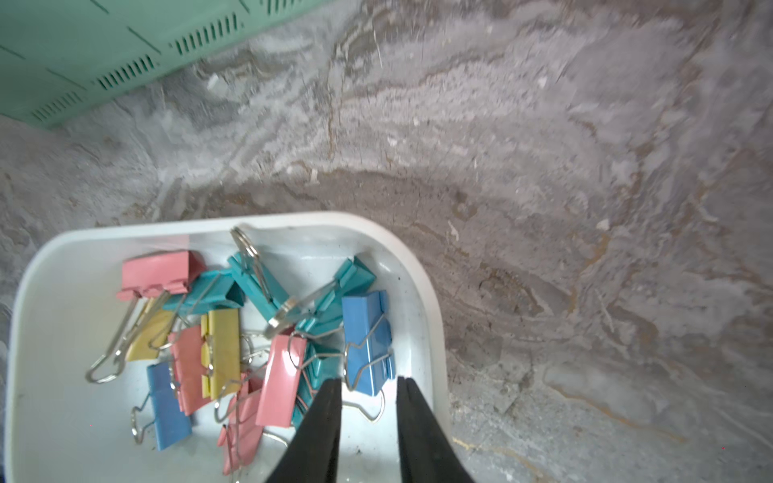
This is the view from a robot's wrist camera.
If a cursor that belongs on the yellow clip @ column 221, row 349 sat on the blue clip @ column 368, row 363 instead, which way would it be off, right or left? -> Right.
If the photo is trimmed a little at a time from the bottom, which of the pink binder clip @ column 154, row 274 or the blue clip @ column 368, row 363 gets cut off first? -> The blue clip.
Moving leftward in the image from the blue clip @ column 368, row 363, is the gripper heading toward or away from the pink binder clip @ column 154, row 274? -> Toward.
